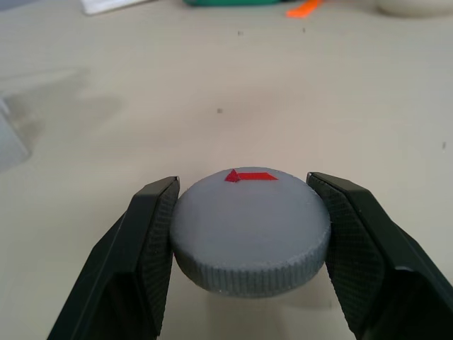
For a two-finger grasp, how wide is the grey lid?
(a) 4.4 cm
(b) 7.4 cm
a
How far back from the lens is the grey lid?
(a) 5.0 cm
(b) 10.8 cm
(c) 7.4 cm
c
